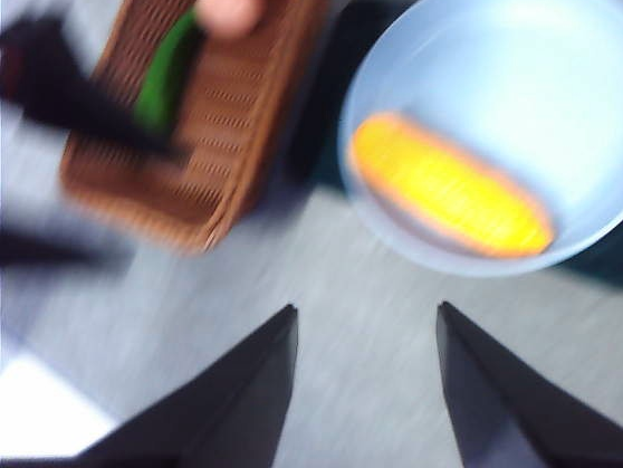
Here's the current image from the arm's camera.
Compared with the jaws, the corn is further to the right in the image.
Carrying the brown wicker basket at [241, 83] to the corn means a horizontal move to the right in the frame.
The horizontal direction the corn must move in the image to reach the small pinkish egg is left.
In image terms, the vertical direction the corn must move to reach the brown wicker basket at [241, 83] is up.
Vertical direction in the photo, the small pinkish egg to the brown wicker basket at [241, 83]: down.
